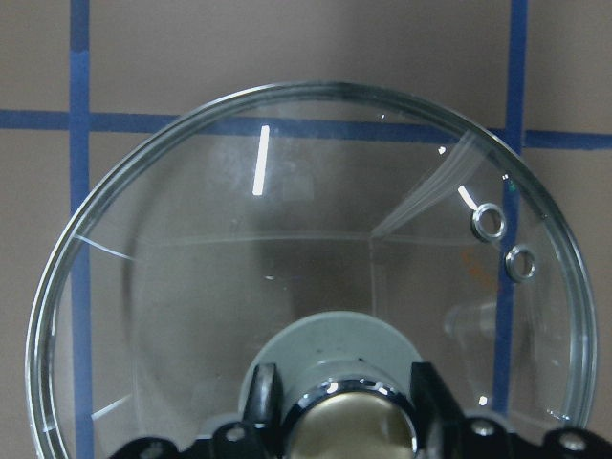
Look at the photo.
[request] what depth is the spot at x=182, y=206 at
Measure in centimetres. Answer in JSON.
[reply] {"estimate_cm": 23.8}
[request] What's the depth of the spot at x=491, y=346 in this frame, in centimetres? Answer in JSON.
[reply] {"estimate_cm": 25.8}
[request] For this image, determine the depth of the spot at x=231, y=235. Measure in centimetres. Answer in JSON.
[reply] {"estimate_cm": 24.1}
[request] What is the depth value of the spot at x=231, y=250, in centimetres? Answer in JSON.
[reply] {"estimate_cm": 24.2}
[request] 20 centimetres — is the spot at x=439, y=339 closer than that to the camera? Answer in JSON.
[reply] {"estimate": false}
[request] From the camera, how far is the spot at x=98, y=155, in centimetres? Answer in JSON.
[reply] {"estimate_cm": 23.4}
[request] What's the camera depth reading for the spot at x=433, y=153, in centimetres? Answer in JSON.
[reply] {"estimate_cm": 24.6}
